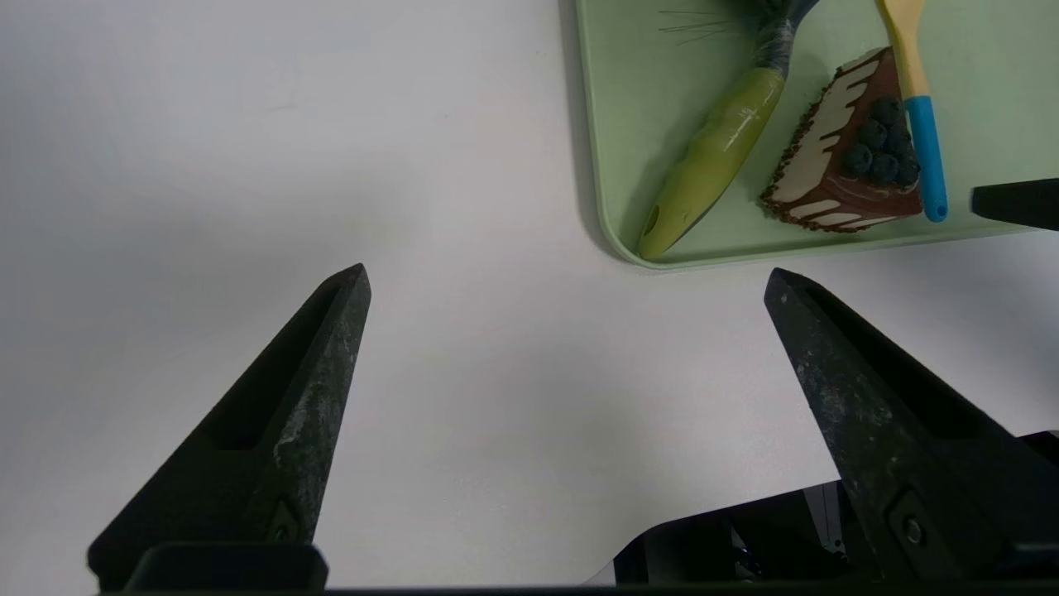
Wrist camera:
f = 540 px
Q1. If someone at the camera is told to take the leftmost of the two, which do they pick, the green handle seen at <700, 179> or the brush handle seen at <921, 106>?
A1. The green handle.

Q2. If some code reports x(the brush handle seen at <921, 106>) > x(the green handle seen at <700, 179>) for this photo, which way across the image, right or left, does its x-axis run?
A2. Right.

